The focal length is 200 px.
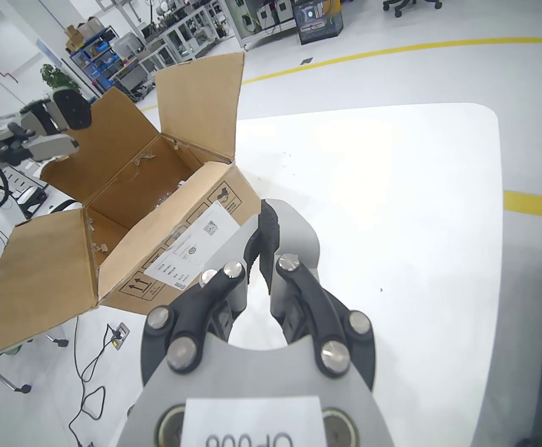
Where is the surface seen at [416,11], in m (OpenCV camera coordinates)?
(1.521, -2.024, 1.702)

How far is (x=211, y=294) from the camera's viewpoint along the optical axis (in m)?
0.08

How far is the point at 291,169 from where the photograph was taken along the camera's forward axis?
0.44 m

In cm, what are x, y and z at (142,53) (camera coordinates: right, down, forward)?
(-246.5, -344.2, 399.7)

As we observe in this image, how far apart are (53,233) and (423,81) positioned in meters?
1.92

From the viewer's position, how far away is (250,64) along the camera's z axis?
104.25 inches

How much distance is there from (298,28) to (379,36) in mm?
931

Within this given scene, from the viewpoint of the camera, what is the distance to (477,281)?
0.21 metres

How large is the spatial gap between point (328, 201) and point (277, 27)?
3328mm

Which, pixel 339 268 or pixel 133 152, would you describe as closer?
pixel 339 268

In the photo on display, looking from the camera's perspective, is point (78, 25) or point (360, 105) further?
point (78, 25)

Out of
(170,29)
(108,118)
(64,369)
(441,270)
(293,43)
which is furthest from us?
(170,29)

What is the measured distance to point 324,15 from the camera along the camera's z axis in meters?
1.98

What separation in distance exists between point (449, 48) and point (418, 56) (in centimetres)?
21.3

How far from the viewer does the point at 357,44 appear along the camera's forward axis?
1807 mm

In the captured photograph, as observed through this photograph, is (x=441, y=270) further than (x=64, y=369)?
No

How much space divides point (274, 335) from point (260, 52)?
3503mm

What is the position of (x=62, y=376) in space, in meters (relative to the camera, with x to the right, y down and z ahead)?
(-1.275, 1.017, 1.188)

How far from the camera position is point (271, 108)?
183.7cm

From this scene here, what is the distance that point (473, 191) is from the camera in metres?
0.26

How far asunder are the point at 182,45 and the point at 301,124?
5.20 m

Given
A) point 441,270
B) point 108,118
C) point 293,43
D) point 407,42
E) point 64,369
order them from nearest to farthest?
1. point 441,270
2. point 108,118
3. point 64,369
4. point 407,42
5. point 293,43

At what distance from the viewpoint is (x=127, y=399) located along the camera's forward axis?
0.95 metres
